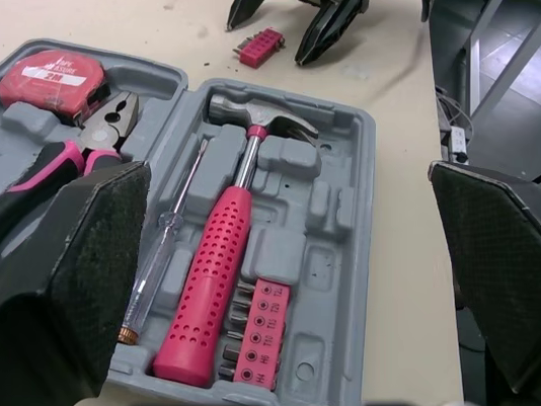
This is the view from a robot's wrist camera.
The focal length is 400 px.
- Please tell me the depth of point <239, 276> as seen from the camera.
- 19.2 cm.
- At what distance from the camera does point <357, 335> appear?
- 18.0 cm.
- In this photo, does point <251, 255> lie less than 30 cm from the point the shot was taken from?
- Yes.
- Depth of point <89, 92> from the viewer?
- 23.7 cm.
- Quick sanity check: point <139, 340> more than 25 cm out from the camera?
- No.
